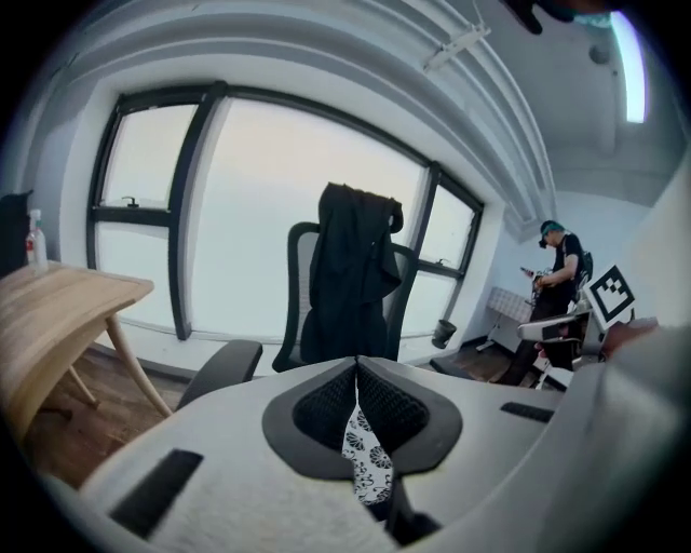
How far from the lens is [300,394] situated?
2.47 inches

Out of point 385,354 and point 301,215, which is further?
point 301,215

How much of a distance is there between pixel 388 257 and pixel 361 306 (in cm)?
20.3

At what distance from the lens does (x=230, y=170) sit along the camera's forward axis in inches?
28.83

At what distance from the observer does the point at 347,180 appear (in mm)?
989

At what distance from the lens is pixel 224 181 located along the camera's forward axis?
74.0 centimetres

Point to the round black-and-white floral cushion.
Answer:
(366, 468)

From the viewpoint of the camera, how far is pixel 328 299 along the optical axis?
516 mm

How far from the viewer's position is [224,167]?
71.4cm

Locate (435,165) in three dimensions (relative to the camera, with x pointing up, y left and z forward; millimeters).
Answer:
(907, -716, 1092)

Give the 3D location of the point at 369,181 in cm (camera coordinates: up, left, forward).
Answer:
(66.2, -15.1, 104.3)

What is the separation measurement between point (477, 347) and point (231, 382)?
100.76 inches

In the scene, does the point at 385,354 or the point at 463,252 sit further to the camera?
the point at 463,252

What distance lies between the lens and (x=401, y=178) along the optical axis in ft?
3.660

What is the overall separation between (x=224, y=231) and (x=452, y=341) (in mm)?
2360

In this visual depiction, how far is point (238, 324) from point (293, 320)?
2.642 feet

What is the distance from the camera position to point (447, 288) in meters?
1.673
